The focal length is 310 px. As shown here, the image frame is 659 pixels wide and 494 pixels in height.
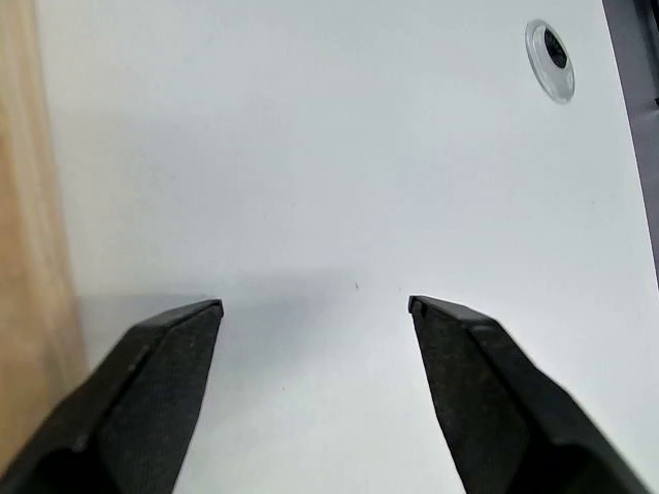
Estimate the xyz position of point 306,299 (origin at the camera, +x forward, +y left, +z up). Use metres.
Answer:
(0.127, 0.009, -0.022)

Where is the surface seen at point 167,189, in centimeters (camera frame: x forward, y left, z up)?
(11.2, 5.7, 2.0)

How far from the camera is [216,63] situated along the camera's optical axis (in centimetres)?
12.9

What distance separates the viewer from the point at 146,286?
0.102 m

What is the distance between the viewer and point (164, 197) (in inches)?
4.38

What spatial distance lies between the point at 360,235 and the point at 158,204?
0.084m

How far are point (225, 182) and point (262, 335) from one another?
6.1 centimetres

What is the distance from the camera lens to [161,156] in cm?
11.3

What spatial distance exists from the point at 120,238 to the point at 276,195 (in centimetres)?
5.8

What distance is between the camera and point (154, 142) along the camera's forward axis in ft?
0.370

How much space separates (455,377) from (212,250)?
0.295 ft

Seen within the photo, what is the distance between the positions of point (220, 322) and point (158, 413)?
0.038m

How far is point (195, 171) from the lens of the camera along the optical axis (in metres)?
0.118

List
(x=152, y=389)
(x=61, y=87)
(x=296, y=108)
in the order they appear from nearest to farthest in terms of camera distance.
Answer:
(x=152, y=389) → (x=61, y=87) → (x=296, y=108)

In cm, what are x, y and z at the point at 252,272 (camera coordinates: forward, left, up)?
(12.0, 3.0, -1.0)

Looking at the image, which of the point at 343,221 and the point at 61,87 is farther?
the point at 343,221

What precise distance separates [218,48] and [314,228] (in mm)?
79

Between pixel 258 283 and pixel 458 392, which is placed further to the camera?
pixel 258 283

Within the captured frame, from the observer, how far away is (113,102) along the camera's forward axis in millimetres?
109

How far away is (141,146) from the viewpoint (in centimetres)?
11.1

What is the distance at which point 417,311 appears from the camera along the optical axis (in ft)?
0.316

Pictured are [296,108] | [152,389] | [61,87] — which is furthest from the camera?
[296,108]

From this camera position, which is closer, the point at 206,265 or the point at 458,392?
the point at 458,392
